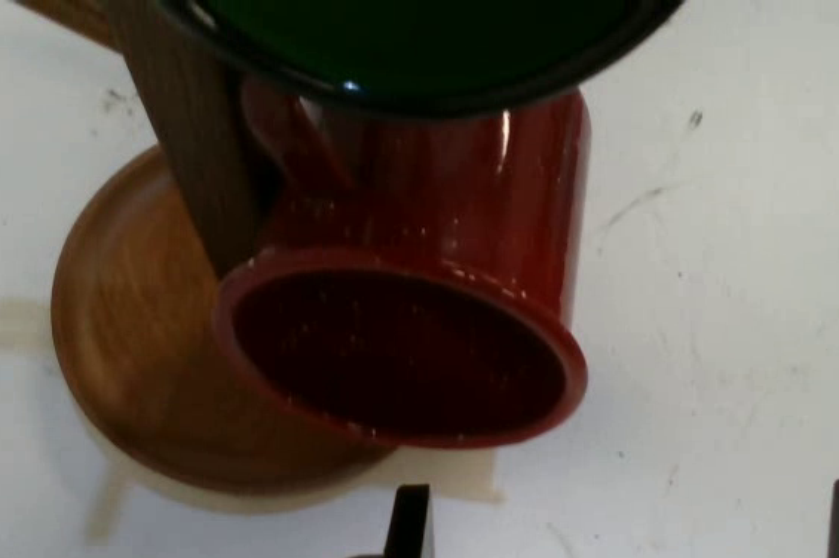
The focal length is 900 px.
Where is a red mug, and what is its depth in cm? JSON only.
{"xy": [397, 310], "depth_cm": 29.3}
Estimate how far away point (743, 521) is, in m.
0.311
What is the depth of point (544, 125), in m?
0.243
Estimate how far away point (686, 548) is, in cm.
30.8
